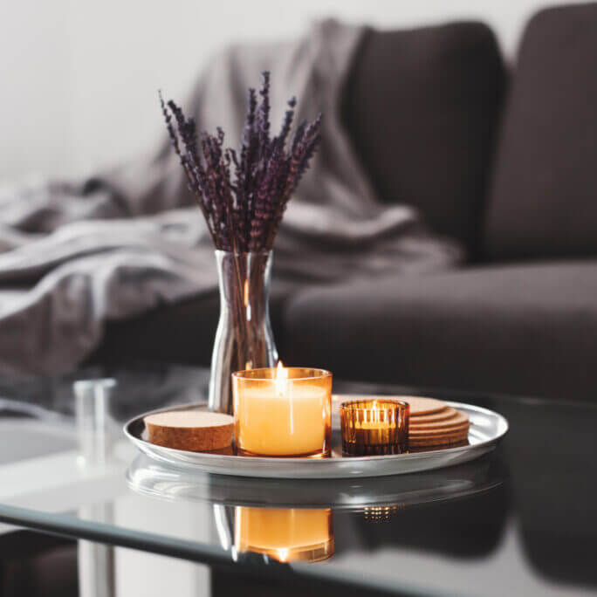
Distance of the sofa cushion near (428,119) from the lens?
320.8 centimeters
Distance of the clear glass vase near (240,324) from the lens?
153.1 centimeters
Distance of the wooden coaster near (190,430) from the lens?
143.8 centimeters
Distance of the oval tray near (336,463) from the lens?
135.3 centimeters
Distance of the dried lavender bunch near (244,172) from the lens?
147.0 centimeters
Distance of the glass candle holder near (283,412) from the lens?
138.3 centimeters
